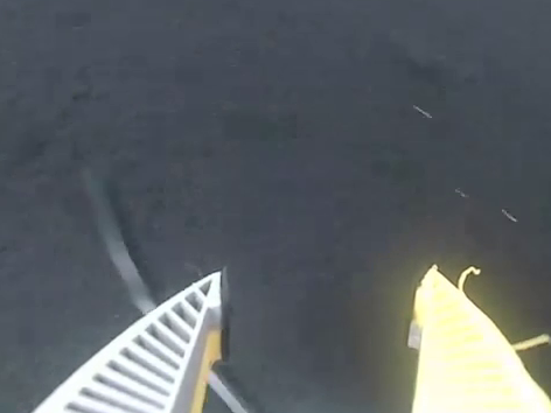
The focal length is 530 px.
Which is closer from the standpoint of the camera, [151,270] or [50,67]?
[151,270]

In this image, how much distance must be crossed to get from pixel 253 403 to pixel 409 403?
0.189ft

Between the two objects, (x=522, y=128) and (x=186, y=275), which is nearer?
(x=186, y=275)

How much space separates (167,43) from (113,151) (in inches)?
2.78

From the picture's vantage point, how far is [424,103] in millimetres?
265

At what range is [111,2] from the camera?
28.9cm

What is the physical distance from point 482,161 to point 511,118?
33 mm

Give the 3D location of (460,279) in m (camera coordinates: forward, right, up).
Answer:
(0.220, 0.077, -0.030)

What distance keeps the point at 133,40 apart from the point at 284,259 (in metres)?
0.143

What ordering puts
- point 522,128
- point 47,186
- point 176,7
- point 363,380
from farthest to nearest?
point 176,7 → point 522,128 → point 47,186 → point 363,380

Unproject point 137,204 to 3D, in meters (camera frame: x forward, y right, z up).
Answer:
(0.227, -0.059, 0.001)

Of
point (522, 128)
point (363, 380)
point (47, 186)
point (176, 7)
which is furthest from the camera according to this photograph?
point (176, 7)

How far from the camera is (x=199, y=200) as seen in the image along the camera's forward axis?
23.1 cm

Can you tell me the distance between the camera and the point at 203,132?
0.249m

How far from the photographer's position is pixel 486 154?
0.827 feet

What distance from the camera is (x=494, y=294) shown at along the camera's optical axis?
0.218m

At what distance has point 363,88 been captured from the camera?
0.879ft

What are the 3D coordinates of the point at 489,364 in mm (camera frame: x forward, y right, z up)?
(88, 36, -26)

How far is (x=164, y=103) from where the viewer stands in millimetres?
256

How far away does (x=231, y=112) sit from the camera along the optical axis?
256mm

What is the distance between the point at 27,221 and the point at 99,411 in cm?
16.0

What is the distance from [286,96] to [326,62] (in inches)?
1.24

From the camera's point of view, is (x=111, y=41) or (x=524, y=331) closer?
(x=524, y=331)
